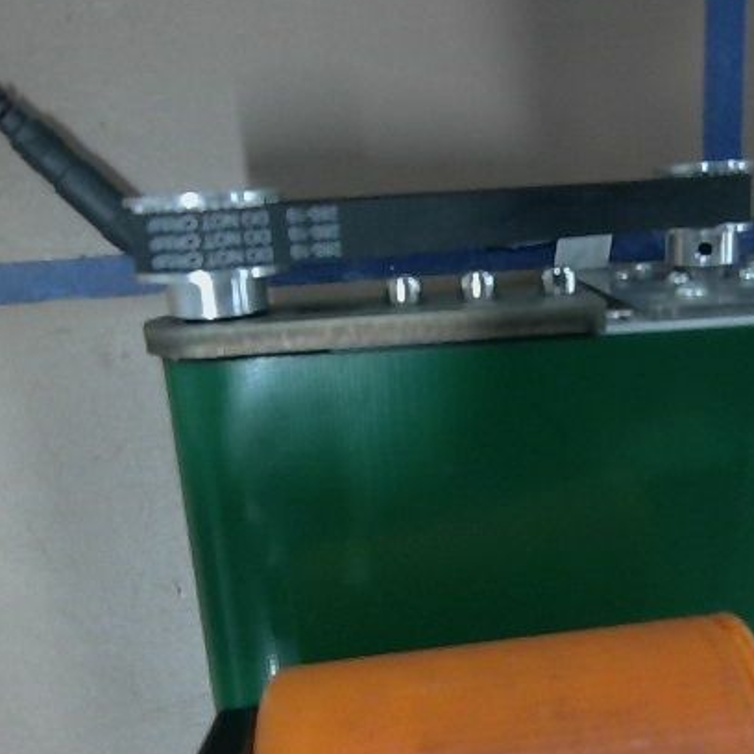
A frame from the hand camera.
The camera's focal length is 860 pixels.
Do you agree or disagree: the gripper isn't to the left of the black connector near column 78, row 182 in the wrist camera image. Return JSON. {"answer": "agree"}
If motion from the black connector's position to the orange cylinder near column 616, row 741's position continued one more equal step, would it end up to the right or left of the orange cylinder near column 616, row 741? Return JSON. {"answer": "right"}
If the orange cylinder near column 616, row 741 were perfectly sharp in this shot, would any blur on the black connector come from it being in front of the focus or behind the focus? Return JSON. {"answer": "behind the focus"}
